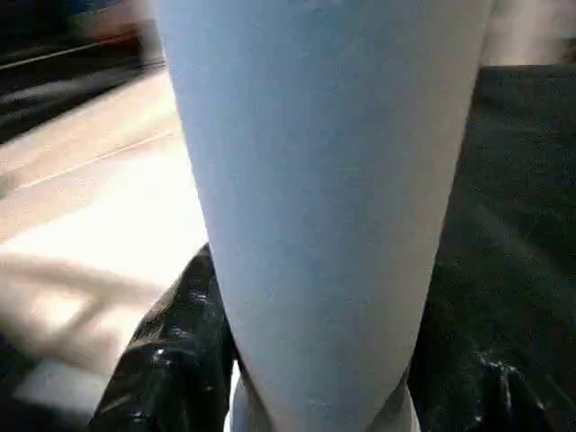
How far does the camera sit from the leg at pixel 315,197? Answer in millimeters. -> About 48 mm
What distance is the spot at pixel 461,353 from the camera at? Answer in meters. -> About 0.066 m
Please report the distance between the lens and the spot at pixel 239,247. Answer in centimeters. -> About 5.6 cm
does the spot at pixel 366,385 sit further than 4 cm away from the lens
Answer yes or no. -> Yes
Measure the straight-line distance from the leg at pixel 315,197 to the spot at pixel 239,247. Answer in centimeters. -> About 1.6 cm
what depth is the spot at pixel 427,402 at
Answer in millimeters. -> About 76 mm
